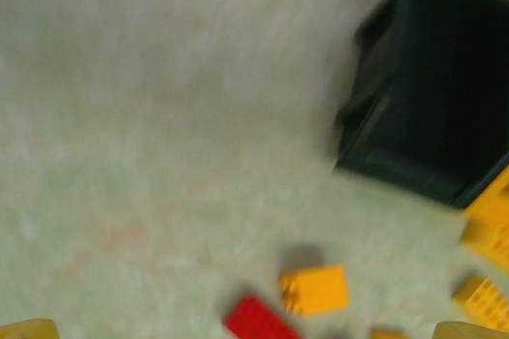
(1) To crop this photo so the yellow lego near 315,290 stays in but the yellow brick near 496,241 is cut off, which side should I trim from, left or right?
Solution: Right.
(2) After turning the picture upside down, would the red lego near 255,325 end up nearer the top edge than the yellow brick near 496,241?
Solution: Yes.
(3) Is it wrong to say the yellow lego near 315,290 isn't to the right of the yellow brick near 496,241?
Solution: No.
